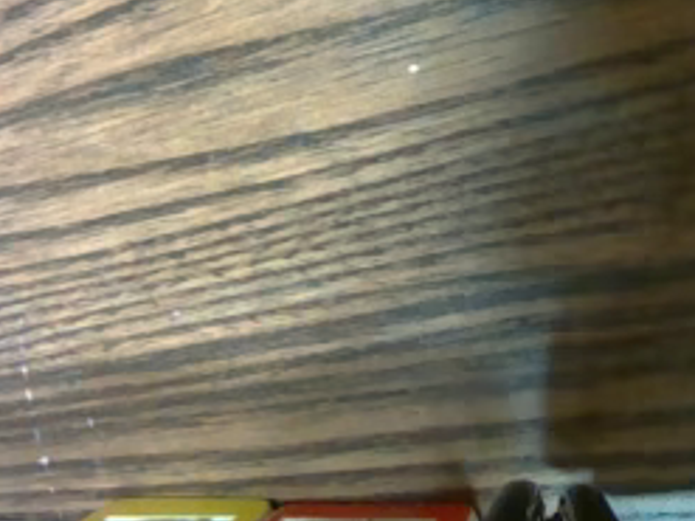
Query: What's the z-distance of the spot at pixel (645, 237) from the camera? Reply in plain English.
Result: Maybe 8.8 centimetres.
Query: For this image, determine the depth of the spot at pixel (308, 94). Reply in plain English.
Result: The camera is 10.1 centimetres from the spot at pixel (308, 94).
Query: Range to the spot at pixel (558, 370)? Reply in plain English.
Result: Depth: 9.9 centimetres.
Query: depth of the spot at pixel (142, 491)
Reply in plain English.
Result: The depth is 14.0 centimetres.
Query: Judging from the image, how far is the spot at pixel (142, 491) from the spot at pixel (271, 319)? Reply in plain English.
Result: My estimate is 4.0 centimetres.
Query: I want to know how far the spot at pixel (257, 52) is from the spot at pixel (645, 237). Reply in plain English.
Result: Roughly 4.7 centimetres.
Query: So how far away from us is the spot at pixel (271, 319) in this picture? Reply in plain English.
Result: That's 11.6 centimetres.
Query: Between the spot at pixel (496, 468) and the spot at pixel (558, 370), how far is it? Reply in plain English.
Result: Roughly 1.6 centimetres in a straight line.
